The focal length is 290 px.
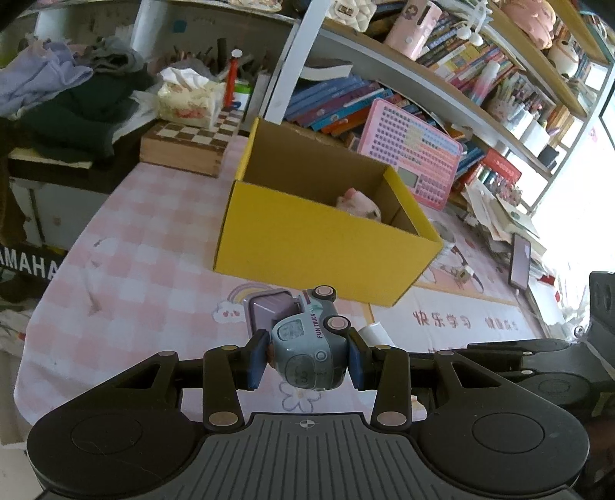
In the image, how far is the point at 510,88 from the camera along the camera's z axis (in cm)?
56.1

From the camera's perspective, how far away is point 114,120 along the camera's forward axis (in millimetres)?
360

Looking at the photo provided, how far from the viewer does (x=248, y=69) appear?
0.659 meters

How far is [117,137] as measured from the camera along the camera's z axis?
0.370 meters

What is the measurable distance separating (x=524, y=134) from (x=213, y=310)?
37.48 inches

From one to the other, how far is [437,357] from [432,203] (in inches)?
30.50

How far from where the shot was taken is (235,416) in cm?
6.1

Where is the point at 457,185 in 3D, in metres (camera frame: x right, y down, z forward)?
(0.501, -0.269, 0.849)

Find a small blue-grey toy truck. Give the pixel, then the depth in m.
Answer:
(308, 346), 0.125 m

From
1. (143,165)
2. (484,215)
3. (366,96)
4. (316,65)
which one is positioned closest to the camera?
(143,165)

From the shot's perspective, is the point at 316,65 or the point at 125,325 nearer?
the point at 125,325

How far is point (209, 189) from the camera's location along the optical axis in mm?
421

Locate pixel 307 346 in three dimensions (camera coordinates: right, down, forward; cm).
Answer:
(0.0, 3.6, 12.5)

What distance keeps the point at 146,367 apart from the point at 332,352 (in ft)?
0.258

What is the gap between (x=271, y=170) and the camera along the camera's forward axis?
1.483 ft

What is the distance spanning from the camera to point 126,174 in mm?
380

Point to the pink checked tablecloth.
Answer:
(127, 246)

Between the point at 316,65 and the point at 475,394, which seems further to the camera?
the point at 316,65

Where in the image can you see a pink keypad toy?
(411, 154)

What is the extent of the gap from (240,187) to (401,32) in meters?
0.579

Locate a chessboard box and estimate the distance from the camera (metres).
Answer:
[185,148], 0.405 metres
